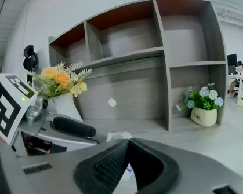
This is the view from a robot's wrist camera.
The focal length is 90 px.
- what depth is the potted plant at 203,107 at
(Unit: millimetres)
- Looking through the camera, the potted plant at 203,107 is about 276 millimetres away.
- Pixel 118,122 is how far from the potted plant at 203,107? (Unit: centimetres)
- Measured point to point, the potted plant at 203,107 and pixel 118,122 are 42.9 centimetres apart.
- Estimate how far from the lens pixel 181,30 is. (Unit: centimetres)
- Measured from the camera, pixel 181,30 is 30.0 centimetres away.
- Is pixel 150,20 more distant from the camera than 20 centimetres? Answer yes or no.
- yes
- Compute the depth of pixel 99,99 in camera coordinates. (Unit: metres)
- Pixel 99,99 is at a depth of 0.541 metres.
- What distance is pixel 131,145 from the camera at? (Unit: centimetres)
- In camera coordinates, pixel 131,145 has a depth of 9.8 centimetres.
